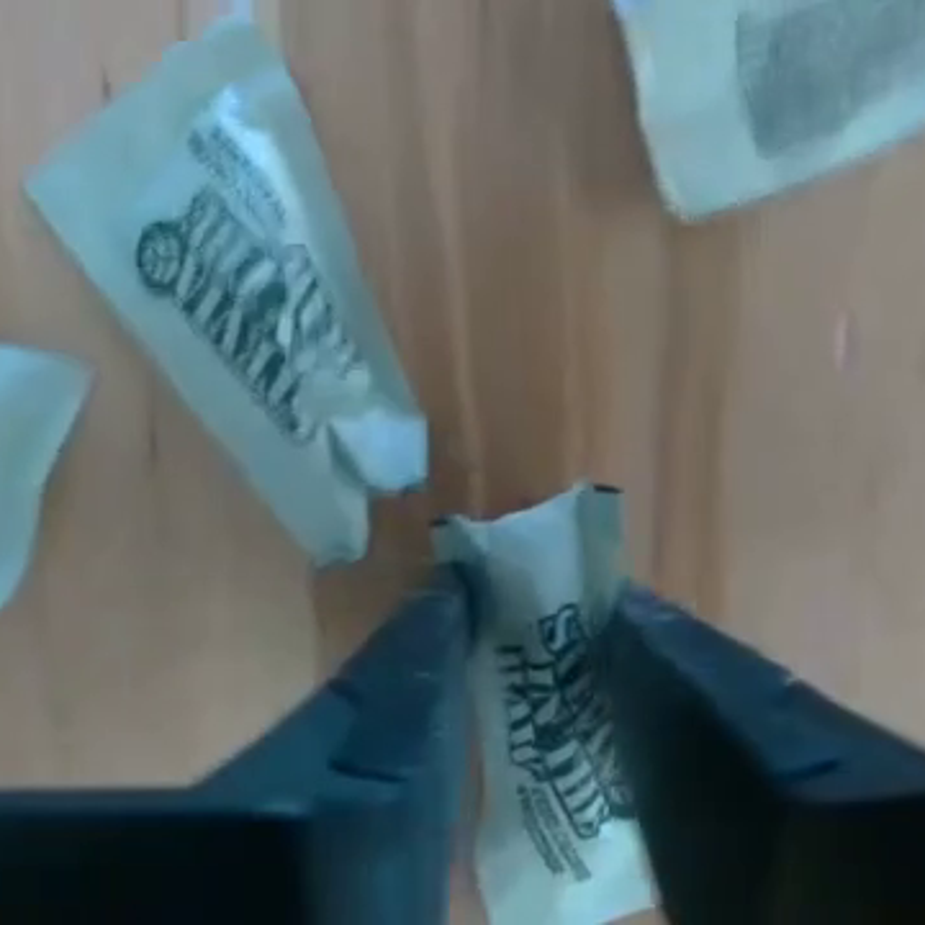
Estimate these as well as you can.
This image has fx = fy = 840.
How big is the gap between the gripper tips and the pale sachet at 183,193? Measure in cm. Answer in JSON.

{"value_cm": 6.5}

